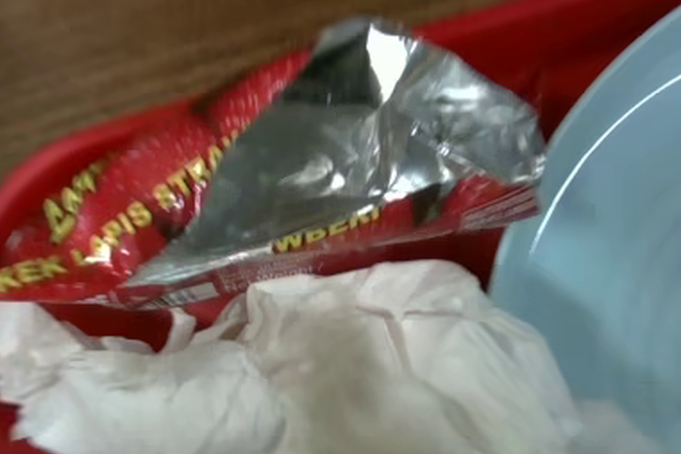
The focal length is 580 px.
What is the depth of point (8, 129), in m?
0.143
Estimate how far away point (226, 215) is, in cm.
8.8
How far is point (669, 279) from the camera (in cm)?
14.1
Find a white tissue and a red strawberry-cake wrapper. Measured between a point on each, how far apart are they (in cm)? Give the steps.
White tissue: at (327, 426), depth: about 10.0 cm
Red strawberry-cake wrapper: at (363, 151), depth: about 8.7 cm
Difference across the image: about 4.4 cm
Depth difference = 10.0 - 8.7 = 1.3 cm
Total distance = sqrt(difference across the image^2 + depth difference^2) = sqrt(4.4^2 + 1.3^2) = 4.6 cm
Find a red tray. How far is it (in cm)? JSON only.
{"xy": [542, 42], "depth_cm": 13.1}
